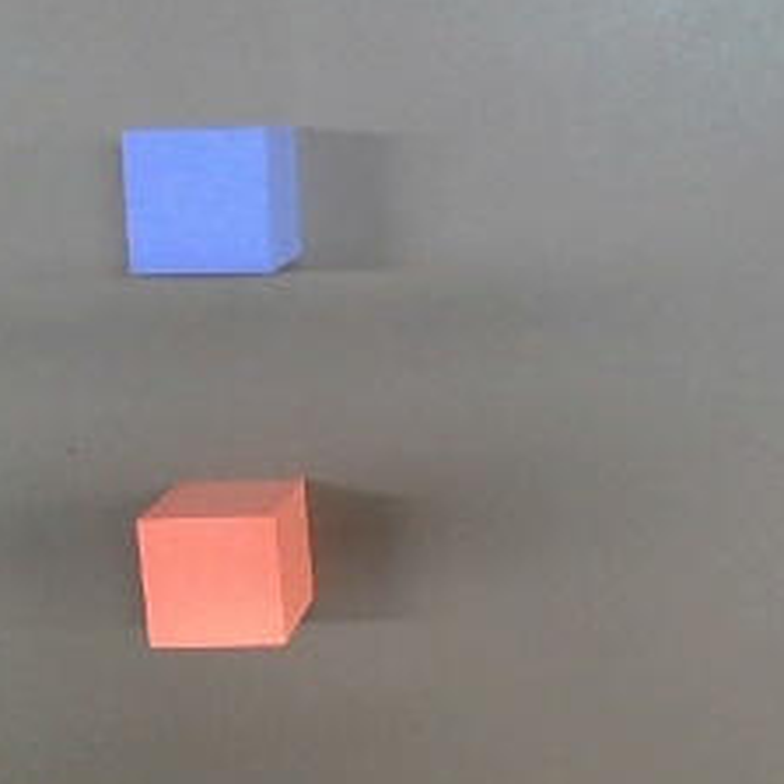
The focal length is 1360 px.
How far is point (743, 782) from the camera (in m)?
0.672
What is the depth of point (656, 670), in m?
0.662
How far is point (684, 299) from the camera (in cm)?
62.5
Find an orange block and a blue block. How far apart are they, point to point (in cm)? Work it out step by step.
Orange block: at (229, 579), depth ~ 59.8 cm
Blue block: at (211, 194), depth ~ 56.3 cm
Gap across the image ~ 16.6 cm
Depth gap = 59.8 - 56.3 = 3.5 cm
Distance = sqrt(gap across the image**2 + depth gap**2) = sqrt(16.6**2 + 3.5**2) = 17.0 cm
